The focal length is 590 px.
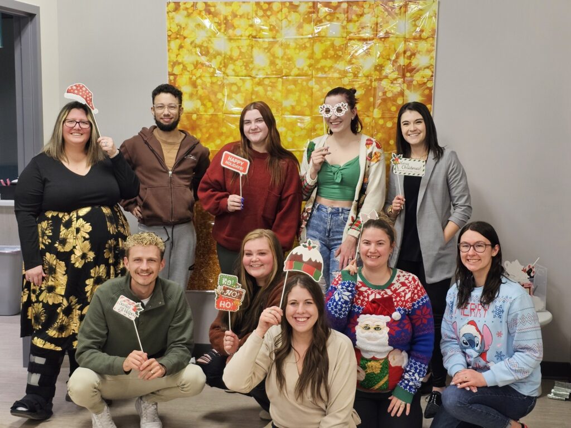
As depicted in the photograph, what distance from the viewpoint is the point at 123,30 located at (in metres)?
3.53

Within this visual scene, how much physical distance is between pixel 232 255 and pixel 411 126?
1.12 metres

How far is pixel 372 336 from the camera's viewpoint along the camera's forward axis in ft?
7.57

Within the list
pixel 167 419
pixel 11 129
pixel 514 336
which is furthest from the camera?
pixel 11 129

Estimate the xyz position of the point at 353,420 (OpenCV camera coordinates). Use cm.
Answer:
(25, 76, 217)

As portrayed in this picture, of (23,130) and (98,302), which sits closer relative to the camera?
(98,302)

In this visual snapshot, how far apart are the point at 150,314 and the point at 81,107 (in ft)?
3.39

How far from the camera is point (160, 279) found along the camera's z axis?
2.67 m

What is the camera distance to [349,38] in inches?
132

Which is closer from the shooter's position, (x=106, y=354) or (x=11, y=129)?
(x=106, y=354)

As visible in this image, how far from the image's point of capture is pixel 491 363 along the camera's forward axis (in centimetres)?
228

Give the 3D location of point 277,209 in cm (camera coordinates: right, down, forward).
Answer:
(-4, -2, 306)

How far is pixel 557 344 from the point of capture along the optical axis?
11.1 feet

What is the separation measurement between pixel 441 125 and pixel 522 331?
57.6 inches

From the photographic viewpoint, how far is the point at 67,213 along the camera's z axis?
2.76m

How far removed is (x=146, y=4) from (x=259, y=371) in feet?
7.68

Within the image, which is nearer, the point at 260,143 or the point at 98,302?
the point at 98,302

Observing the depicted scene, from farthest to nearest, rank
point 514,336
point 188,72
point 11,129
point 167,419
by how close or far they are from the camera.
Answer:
1. point 11,129
2. point 188,72
3. point 167,419
4. point 514,336

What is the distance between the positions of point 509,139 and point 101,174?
220 cm

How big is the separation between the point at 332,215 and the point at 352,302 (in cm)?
69

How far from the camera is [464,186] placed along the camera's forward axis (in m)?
2.97

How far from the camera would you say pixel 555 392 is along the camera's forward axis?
3.11m

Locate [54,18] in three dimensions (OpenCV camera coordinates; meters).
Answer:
(-1.40, -1.19, 3.60)
